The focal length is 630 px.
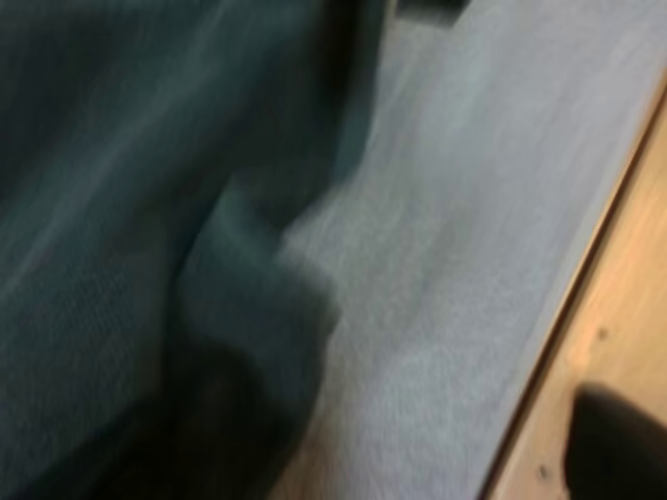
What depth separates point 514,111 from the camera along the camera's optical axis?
296mm

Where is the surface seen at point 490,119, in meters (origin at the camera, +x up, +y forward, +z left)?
(0.065, 0.293, -0.065)

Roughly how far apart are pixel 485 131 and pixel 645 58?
95 millimetres

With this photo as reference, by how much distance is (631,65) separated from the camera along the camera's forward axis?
312 millimetres

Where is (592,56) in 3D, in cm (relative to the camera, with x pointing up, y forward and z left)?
(9.8, 30.9, -11.7)

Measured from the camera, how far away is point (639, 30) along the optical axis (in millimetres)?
316

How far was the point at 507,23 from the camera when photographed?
303 mm

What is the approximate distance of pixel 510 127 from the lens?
29.4 centimetres

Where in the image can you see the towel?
[157, 208]

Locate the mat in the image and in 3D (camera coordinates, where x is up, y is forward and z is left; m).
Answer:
(469, 208), at (0.023, 0.284, -0.054)

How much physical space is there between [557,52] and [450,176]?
84 mm

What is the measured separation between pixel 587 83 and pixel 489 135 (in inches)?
2.29

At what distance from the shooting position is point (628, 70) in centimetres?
31.1

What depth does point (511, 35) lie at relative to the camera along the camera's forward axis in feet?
0.99

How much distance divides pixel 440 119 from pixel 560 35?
0.08m

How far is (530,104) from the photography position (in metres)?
0.30
